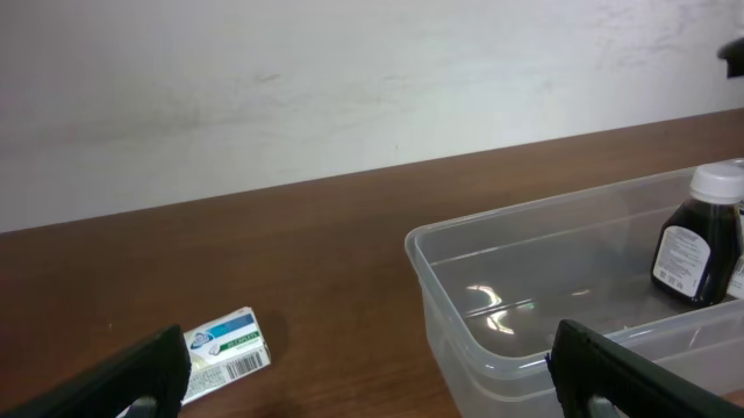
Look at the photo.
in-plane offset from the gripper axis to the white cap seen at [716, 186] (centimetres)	right 24.8, then down 3.1
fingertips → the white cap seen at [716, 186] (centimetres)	30.8
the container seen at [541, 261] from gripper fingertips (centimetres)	26.4
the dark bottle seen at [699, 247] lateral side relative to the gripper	right
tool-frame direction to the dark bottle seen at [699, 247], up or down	down
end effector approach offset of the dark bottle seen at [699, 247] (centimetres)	17.5
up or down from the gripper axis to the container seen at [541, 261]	down
